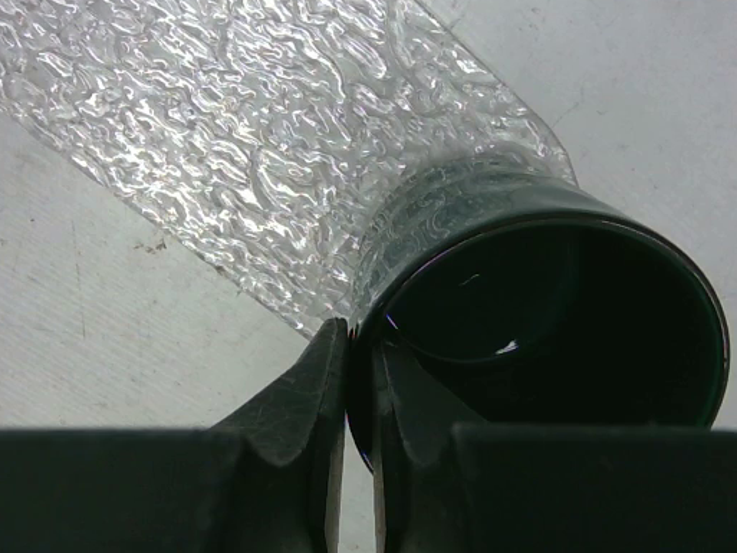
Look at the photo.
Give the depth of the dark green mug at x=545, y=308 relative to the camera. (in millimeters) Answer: 205 millimeters.
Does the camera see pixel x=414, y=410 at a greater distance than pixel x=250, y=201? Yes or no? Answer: No.
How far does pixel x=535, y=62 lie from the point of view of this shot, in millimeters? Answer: 187 millimeters.
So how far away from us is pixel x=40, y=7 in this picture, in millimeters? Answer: 180 millimeters.
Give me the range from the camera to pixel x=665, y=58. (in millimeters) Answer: 187 millimeters.
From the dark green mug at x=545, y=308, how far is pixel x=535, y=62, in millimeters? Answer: 85 millimeters.
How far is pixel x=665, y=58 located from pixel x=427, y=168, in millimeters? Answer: 88 millimeters.
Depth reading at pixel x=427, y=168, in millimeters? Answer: 199 millimeters.
